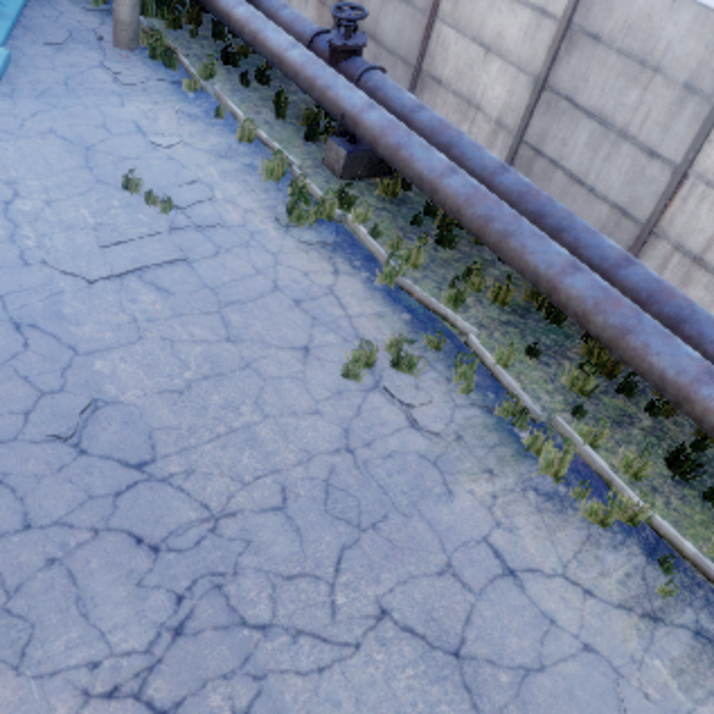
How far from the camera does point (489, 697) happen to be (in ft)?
19.0

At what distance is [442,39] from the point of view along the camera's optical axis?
13.7 m

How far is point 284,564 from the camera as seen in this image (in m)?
6.25

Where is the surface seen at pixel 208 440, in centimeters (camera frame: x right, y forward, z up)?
(-150, 712, -85)

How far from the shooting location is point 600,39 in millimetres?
11209

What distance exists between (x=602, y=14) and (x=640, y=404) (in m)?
5.92

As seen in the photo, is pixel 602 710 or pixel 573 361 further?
pixel 573 361

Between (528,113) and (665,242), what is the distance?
10.6 feet

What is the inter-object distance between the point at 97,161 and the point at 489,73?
22.6 ft

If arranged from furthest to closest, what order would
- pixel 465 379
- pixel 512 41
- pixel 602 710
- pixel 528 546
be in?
1. pixel 512 41
2. pixel 465 379
3. pixel 528 546
4. pixel 602 710

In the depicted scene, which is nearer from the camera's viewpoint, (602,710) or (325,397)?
(602,710)

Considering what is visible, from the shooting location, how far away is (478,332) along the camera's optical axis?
30.9 feet

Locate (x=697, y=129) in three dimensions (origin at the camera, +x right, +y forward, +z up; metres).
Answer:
(4.64, 10.33, 3.10)

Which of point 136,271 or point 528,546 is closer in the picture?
point 528,546

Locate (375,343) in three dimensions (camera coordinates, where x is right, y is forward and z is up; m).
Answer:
(0.20, 8.84, 0.15)

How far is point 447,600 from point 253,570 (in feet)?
5.74

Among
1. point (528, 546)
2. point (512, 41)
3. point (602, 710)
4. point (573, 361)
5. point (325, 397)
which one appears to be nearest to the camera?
point (602, 710)

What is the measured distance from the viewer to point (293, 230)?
34.5 feet

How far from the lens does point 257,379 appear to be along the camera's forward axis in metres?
7.96

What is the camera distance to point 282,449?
23.8ft

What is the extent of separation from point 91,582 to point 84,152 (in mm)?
7381

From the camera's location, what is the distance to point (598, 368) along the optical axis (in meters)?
9.09

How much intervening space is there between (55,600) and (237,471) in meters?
2.04
